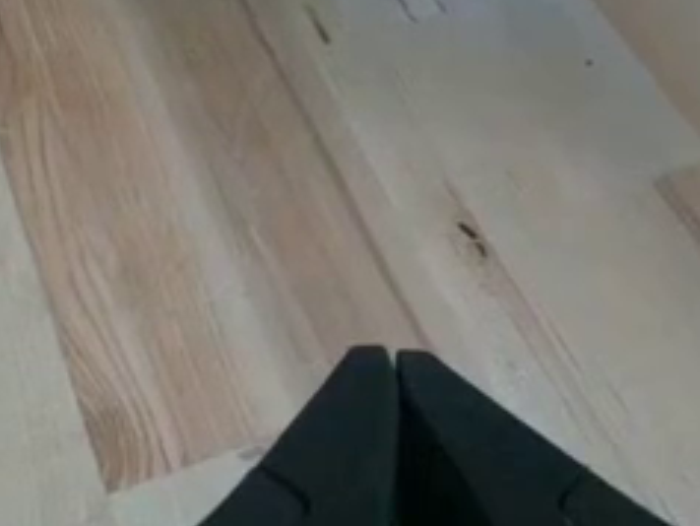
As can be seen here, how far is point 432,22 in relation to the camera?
0.905 ft

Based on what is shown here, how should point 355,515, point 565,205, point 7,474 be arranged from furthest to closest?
1. point 565,205
2. point 7,474
3. point 355,515

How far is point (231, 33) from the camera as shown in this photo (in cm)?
26.5

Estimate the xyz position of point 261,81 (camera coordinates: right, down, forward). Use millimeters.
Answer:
(-24, -49, 258)

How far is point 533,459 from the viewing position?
0.077 m

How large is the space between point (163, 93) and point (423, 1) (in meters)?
0.082

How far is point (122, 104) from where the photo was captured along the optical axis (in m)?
0.250

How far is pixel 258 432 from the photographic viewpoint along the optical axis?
20.8 centimetres

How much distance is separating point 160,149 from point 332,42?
59 mm

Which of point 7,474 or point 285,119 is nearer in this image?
point 7,474

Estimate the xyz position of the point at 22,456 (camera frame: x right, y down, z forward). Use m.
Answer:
(-0.069, 0.040, 0.200)

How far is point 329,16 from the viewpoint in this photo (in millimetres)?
272

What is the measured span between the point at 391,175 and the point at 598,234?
0.177 ft

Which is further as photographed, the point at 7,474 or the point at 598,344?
the point at 598,344

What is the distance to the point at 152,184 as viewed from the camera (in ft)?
0.780

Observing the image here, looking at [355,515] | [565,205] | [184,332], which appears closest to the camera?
[355,515]

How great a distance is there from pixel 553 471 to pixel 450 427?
0.011 meters

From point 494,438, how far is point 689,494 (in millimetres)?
149

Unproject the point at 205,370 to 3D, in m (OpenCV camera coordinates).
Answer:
(-0.032, 0.024, 0.214)

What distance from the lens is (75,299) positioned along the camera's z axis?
0.721ft

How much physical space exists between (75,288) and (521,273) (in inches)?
4.18

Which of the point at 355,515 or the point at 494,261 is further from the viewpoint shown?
the point at 494,261

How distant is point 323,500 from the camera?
0.069 meters
